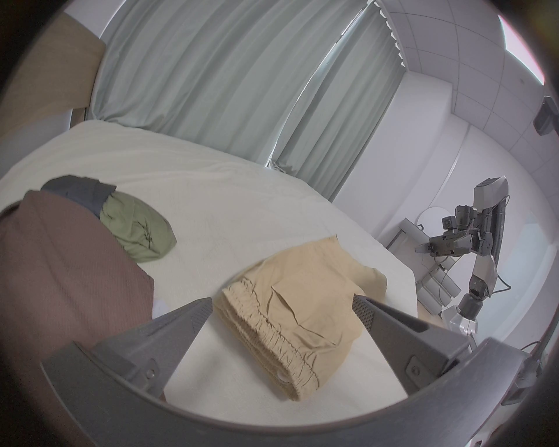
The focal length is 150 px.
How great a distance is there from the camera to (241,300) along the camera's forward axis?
141mm

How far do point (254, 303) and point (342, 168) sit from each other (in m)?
2.188

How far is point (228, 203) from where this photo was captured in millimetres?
414

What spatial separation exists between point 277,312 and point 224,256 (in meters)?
0.135

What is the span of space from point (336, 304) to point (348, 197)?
2.154m

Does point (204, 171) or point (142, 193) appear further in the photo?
point (204, 171)

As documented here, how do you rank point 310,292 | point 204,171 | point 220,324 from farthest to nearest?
point 204,171 > point 310,292 > point 220,324

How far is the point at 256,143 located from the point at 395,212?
7.498 feet

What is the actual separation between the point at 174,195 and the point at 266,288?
30.1 centimetres

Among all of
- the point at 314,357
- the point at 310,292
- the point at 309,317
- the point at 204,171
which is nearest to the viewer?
the point at 314,357

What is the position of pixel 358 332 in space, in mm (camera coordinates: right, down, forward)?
(120, 165, 182)

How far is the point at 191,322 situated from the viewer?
66 millimetres

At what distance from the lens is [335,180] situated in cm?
202.5

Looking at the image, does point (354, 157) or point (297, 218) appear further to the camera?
point (354, 157)

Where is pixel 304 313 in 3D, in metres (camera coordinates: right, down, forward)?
(0.036, 0.129, 0.196)

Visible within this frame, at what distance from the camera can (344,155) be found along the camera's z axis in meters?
1.792

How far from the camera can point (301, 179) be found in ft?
5.863

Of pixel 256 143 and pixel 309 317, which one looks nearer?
pixel 309 317

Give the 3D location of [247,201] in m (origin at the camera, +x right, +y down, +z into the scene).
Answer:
(-0.102, -0.072, 0.485)

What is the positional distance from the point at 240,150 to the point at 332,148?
113.4cm

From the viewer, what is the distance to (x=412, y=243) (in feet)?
6.321

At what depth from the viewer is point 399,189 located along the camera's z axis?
1.690m

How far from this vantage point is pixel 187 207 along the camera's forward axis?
0.303 m
